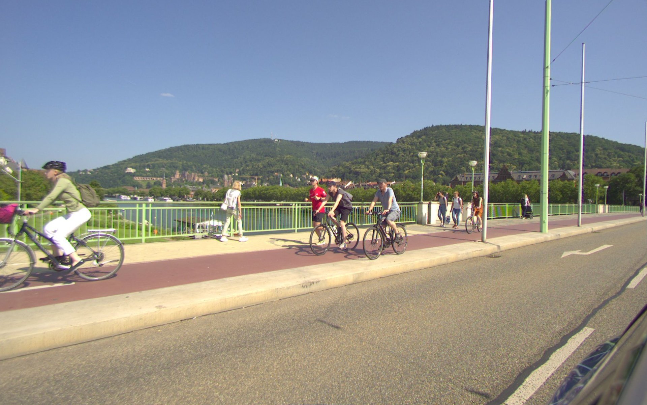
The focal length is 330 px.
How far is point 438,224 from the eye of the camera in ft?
53.3

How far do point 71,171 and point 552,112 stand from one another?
56.9 ft

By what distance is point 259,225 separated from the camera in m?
10.8

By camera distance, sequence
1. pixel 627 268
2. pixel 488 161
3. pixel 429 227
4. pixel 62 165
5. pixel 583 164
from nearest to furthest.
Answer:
pixel 62 165
pixel 627 268
pixel 488 161
pixel 429 227
pixel 583 164

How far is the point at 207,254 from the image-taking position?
7.32 m

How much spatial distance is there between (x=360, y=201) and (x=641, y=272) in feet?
28.1

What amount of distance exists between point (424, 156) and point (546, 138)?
521 centimetres

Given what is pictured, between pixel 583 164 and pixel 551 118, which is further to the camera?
pixel 583 164

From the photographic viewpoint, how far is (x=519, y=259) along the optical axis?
8.80 metres

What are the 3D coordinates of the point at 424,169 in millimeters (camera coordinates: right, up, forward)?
(5228, 1392, 16686)

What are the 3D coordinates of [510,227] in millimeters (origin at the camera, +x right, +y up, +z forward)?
(8960, -1323, 15673)

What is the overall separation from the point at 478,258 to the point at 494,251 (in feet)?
4.95

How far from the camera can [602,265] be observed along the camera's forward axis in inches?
319

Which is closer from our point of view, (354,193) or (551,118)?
(354,193)

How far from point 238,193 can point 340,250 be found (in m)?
3.32

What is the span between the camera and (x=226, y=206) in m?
9.46

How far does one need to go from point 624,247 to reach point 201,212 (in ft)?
45.3

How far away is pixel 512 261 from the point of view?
28.1 feet

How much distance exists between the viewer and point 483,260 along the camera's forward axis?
337 inches

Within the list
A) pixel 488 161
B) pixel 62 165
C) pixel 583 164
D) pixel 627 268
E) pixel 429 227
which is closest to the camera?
pixel 62 165

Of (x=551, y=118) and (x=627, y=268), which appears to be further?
(x=551, y=118)

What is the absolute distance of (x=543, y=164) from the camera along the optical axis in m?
14.9

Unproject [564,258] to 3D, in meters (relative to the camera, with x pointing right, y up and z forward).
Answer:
(6.58, -1.55, 8.99)
